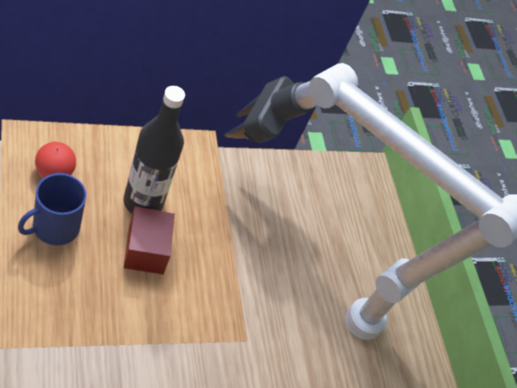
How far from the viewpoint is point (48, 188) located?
139.3cm

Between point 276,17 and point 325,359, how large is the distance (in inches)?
32.24

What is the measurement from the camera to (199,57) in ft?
6.333

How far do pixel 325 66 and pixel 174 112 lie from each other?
0.823m

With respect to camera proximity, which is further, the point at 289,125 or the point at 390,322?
the point at 289,125

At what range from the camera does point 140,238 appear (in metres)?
1.384

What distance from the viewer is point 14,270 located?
1.360 metres

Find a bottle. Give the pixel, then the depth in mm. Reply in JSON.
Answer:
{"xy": [156, 156], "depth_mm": 1341}

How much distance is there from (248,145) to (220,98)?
0.226m

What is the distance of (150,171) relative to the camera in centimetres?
137.5

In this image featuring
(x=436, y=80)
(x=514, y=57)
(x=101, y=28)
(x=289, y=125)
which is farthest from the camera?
(x=514, y=57)

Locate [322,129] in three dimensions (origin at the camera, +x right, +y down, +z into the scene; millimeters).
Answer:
(204, -204, 2596)

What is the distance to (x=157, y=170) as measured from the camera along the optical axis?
137.0 cm

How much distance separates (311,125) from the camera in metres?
2.592

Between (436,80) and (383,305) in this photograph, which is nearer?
(383,305)

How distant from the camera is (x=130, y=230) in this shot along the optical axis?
1.404 metres

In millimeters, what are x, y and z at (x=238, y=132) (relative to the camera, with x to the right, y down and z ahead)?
(-35, -107, 1437)

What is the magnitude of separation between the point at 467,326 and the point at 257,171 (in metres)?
0.496
